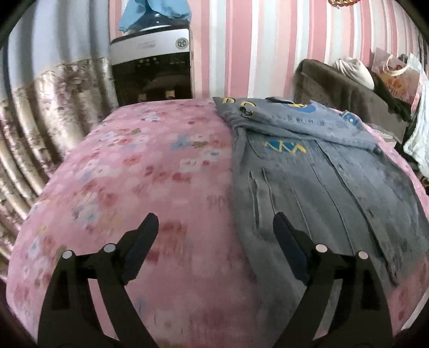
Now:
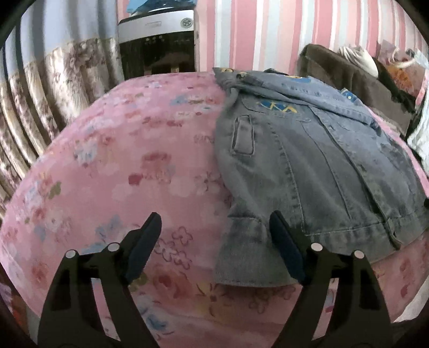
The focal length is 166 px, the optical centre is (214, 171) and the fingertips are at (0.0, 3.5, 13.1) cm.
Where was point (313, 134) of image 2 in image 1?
[325, 180]
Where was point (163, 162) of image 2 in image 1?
[178, 236]
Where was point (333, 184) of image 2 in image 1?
[347, 243]
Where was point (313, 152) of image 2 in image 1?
[327, 206]
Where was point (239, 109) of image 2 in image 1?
[250, 158]
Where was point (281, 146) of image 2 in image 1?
[298, 206]
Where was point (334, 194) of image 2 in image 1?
[346, 251]
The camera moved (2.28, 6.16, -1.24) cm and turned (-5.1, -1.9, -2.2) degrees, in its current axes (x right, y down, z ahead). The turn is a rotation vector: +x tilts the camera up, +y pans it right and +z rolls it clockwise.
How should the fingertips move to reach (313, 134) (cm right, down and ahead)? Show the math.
Same point in image 1: (325, 180)
Lens distortion: too large to triangulate
Estimated depth: about 22.2 cm
Right of the camera: about 15.6 cm
Down from the camera: about -5.9 cm
From the fingertips = (right, down, depth) - fingertips = (15.6, -5.9, 22.2) - (0.0, 3.5, 13.1) = (15.6, -9.4, 9.1) cm
Between the fingers? no
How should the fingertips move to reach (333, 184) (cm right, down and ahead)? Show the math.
Same point in image 1: (347, 243)
Lens distortion: too large to triangulate
Estimated depth: about 14.7 cm
Right of the camera: about 13.2 cm
Down from the camera: about 1.5 cm
From the fingertips = (right, down, depth) - fingertips = (13.2, 1.5, 14.7) - (0.0, 3.5, 13.1) = (13.2, -2.0, 1.6) cm
Between the fingers? no
